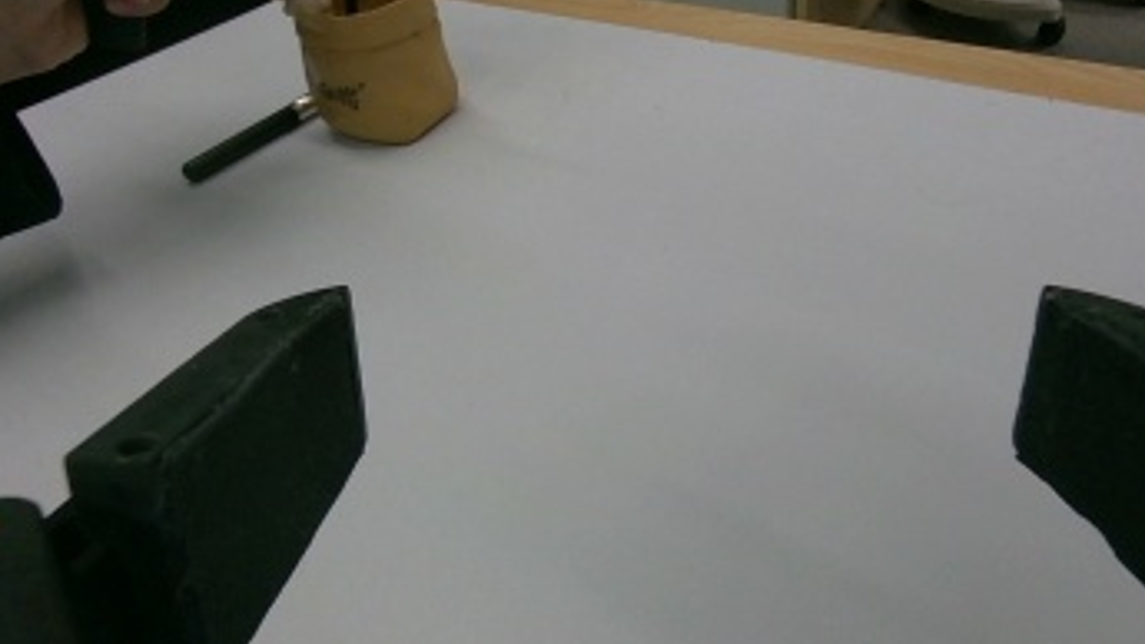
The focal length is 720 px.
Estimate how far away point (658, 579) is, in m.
0.204
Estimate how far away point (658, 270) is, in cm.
30.5
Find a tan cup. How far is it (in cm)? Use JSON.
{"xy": [383, 78], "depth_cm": 38.3}
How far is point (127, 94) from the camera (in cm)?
50.9
